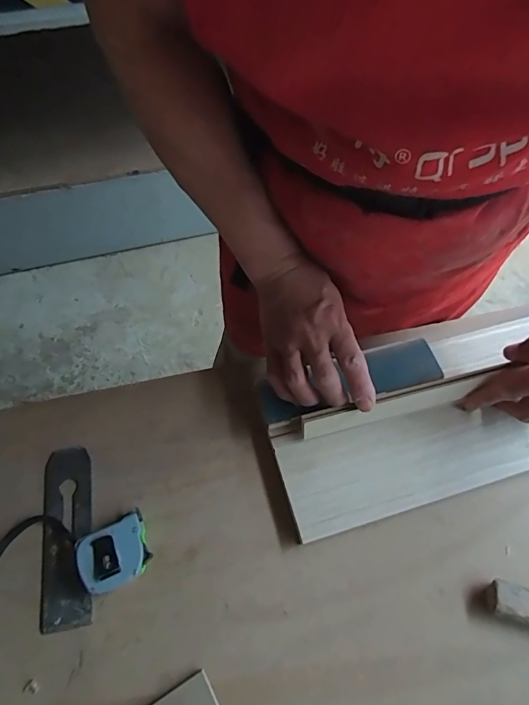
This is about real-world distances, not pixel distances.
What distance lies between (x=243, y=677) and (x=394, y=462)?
23.8 cm

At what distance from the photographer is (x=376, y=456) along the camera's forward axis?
0.437m

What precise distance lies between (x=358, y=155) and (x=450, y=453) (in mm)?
308

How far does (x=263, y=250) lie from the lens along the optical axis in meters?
0.422

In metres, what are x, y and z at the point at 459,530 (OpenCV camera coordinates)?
(0.194, 0.177, 0.417)

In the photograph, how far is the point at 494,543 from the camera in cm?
41.6

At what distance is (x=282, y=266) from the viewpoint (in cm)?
42.2

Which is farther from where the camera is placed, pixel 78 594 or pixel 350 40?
pixel 78 594

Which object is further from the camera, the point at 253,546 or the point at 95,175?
the point at 95,175

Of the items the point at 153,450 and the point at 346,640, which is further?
the point at 153,450

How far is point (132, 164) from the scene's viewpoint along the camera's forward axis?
1.246 meters

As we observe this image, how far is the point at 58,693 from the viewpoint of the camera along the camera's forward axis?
0.358 m

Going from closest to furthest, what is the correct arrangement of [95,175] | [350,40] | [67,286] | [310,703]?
1. [350,40]
2. [310,703]
3. [95,175]
4. [67,286]

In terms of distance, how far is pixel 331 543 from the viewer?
415 mm

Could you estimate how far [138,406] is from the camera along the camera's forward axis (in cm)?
47.6

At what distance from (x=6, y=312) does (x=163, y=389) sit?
1206mm

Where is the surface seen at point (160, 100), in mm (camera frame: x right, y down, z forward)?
(-86, -207, 346)

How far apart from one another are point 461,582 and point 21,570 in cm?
41.7

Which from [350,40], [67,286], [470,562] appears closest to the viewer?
[350,40]

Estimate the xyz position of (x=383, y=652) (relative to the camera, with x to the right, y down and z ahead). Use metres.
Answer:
(0.107, 0.270, 0.379)

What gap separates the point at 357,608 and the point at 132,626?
8.10 inches

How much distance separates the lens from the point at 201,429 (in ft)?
1.524

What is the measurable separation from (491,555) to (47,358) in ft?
4.363
